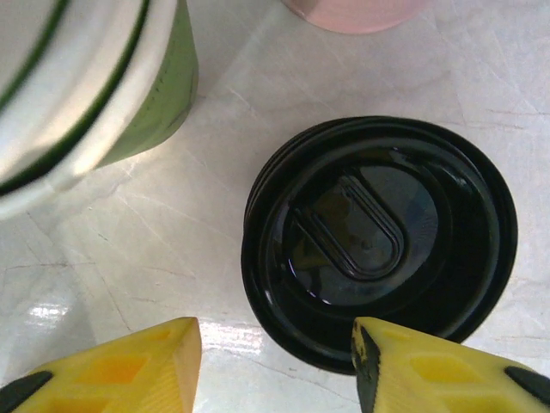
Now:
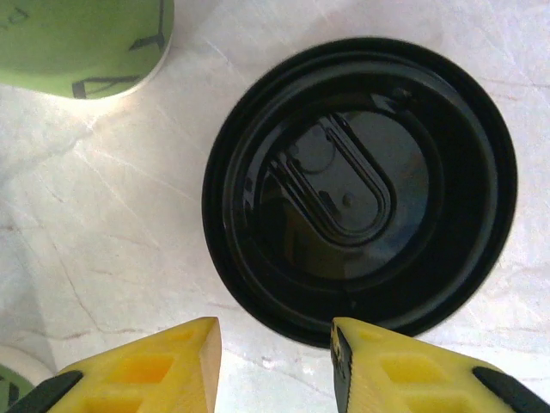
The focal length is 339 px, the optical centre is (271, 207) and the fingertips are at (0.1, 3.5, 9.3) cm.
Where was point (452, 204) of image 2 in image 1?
[458, 246]
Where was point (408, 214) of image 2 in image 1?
[420, 253]
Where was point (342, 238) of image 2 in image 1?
[360, 275]
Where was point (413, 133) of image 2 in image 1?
[423, 181]
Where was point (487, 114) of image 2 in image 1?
[487, 170]
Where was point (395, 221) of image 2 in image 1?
[408, 259]
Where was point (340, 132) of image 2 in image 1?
[358, 186]
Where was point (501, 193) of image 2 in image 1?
[502, 234]
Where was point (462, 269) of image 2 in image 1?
[472, 300]
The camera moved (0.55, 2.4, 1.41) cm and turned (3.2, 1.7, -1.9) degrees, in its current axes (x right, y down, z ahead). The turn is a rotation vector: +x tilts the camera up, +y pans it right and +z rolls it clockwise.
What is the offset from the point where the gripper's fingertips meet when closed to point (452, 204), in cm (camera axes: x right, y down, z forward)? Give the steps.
Match in image 1: (458, 246)
Lens distortion: small
With the camera's turn undone = (458, 246) rotated by (-3.2, -1.7, 1.9) degrees = (445, 271)
Disparity in y = 271 - 204 = 67 px
Pixels from centre = 271 - 207 = 64 px
Depth = (focal length × move down - pixels from centre × move ahead) / disparity = (339 × 2.4 - 64 × 1.41) / 67 = (813.6 - 90.24) / 67 = 723.36 / 67 = 10.8 cm
Right of the camera = (x - centre x) × depth / focal length = (452 - 271) × 10.8 / 339 = 5.8 cm
Down from the camera = (y - centre y) × depth / focal length = (204 - 207) × 10.8 / 339 = -0.1 cm
From the fingertips = (right, down, depth) - fingertips = (5.8, -0.1, 10.8) - (0.1, 3.5, 9.3) = (5.7, -3.6, 1.5) cm
Between the fingers? no
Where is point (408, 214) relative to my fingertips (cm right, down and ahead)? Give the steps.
Match in image 1: (420, 253)
Lens distortion: small
With the camera's turn undone = (420, 253) rotated by (-3.2, -1.7, 1.9) degrees = (408, 277)
Disparity in y = 277 - 214 = 63 px
Pixels from centre = 277 - 207 = 70 px
Depth = (focal length × move down - pixels from centre × move ahead) / disparity = (339 × 2.4 - 70 × 1.41) / 63 = (813.6 - 98.7) / 63 = 714.9 / 63 = 11.3 cm
Right of the camera = (x - centre x) × depth / focal length = (408 - 271) × 11.3 / 339 = 4.6 cm
Down from the camera = (y - centre y) × depth / focal length = (214 - 207) × 11.3 / 339 = 0.2 cm
From the fingertips = (right, down, depth) - fingertips = (4.6, 0.2, 11.3) - (0.1, 3.5, 9.3) = (4.5, -3.3, 2.0) cm
Between the fingers? no
